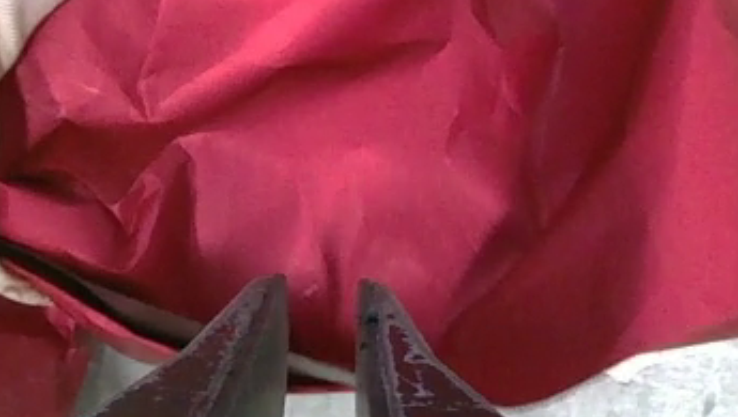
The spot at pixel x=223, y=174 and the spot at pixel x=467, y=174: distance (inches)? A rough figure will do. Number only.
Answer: 2
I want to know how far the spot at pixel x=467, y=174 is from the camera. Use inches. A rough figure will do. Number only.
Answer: 7
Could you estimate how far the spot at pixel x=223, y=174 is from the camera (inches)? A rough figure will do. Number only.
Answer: 7
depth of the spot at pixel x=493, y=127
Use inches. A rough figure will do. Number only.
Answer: 7
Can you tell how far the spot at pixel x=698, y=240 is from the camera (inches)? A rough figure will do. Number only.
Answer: 7
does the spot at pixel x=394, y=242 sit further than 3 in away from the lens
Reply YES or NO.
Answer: YES
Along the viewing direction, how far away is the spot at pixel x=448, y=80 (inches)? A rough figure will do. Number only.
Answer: 7
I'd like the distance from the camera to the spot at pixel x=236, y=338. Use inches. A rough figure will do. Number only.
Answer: 4
